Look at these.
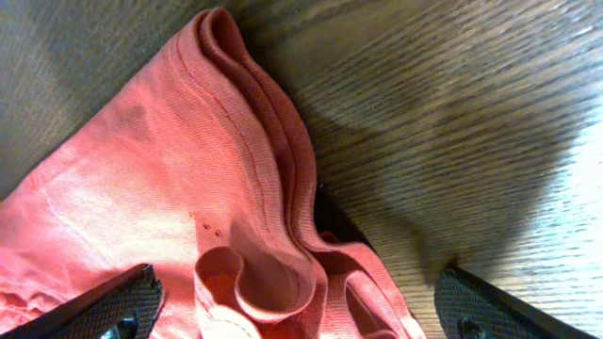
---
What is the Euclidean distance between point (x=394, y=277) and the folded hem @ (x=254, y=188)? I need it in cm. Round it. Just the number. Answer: 6
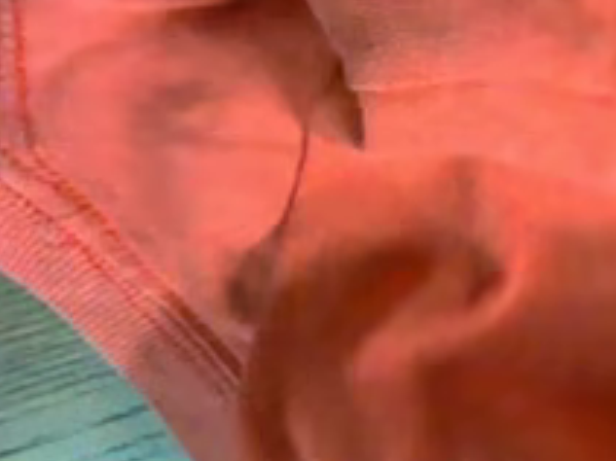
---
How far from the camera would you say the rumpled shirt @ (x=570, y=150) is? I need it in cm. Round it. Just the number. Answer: 15
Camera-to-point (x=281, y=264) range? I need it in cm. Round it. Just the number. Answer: 19
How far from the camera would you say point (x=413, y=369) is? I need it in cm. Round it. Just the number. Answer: 17
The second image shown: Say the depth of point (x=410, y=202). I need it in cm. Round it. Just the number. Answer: 18
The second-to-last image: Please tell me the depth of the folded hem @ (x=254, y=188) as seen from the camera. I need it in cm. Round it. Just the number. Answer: 9
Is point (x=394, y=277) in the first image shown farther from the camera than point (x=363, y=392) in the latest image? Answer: no
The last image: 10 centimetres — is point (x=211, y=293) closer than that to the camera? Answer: no
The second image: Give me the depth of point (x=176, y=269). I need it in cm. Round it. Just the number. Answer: 20
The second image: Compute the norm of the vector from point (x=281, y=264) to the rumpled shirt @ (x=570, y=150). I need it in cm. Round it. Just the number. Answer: 6
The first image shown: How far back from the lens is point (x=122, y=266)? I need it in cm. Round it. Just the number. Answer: 19
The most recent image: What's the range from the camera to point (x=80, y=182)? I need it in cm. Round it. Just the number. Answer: 19
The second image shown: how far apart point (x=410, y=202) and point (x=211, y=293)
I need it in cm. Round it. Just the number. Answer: 5
